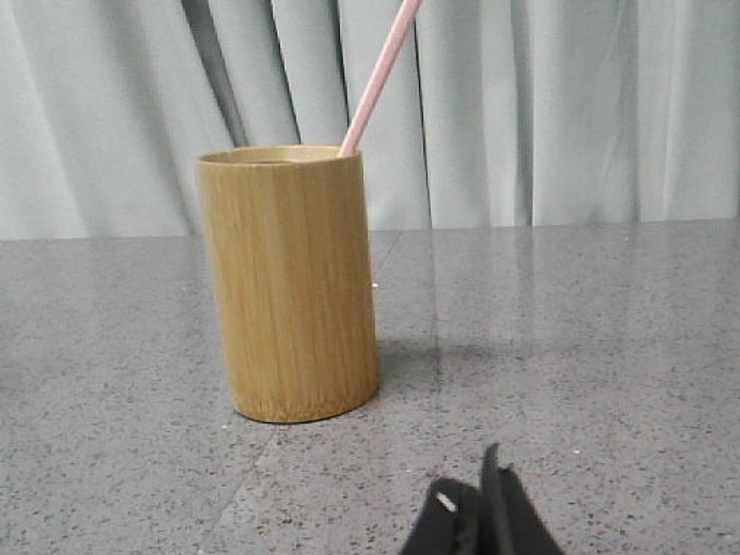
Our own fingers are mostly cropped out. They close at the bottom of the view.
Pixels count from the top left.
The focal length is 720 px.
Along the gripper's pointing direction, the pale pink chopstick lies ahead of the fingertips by 27.2 cm.
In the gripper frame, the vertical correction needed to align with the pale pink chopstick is 6.7 cm up.
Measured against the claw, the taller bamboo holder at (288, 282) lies left.
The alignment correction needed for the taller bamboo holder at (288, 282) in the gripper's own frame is 8.7 cm left and 2.6 cm down.
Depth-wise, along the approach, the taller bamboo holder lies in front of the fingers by 22.9 cm.
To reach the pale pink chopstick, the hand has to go left.
